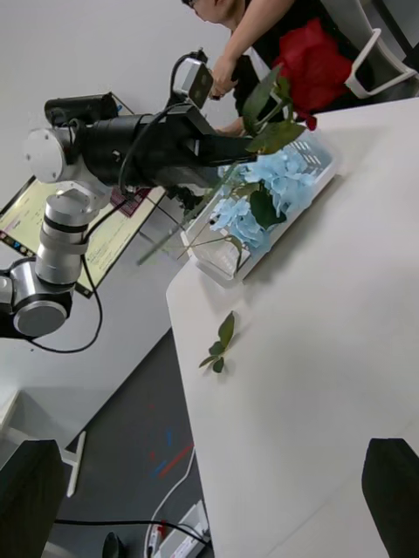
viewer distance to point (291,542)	35 cm
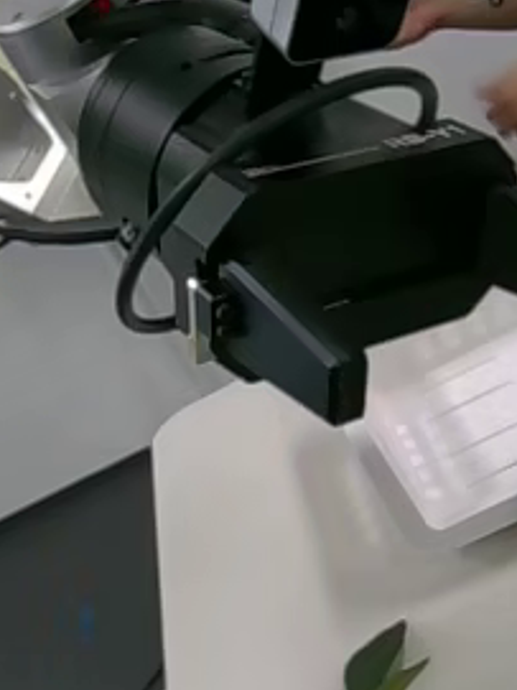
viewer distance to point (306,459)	89 cm
